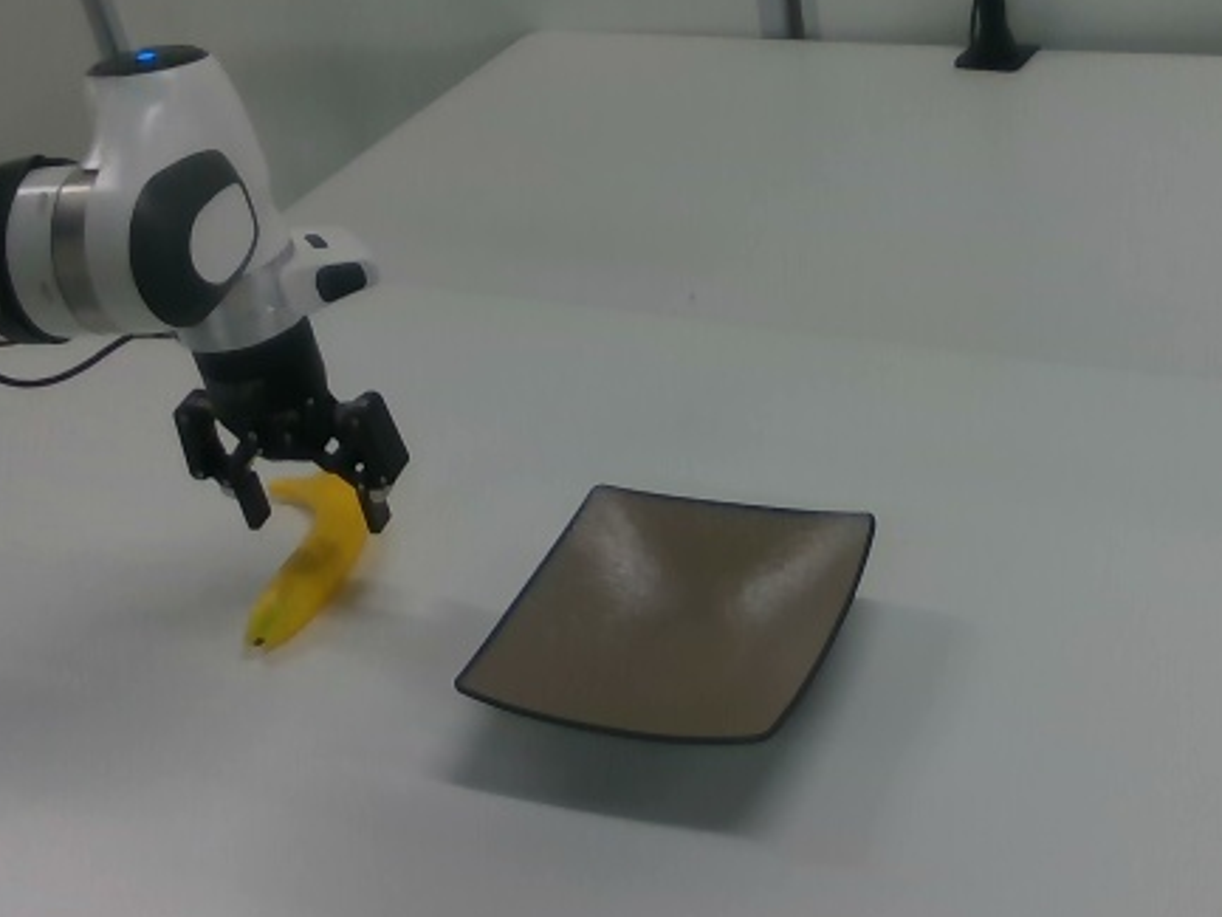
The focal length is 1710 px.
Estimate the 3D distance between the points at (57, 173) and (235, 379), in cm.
18.0
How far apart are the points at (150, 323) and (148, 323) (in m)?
0.001
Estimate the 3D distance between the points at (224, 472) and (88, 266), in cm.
27.2
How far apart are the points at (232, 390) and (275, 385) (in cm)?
2.6
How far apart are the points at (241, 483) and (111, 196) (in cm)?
30.1
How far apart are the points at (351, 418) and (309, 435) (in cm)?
4.1
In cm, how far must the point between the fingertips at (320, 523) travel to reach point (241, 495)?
5.6
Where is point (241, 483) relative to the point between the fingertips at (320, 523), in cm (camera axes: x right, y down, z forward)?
-5.0, -2.8, -1.4
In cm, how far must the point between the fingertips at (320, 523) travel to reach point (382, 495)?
6.2
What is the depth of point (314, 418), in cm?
111.7
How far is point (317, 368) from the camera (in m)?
1.113
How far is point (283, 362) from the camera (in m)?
1.082
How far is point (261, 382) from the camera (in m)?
1.080
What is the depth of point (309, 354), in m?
1.102
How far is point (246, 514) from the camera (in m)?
1.186
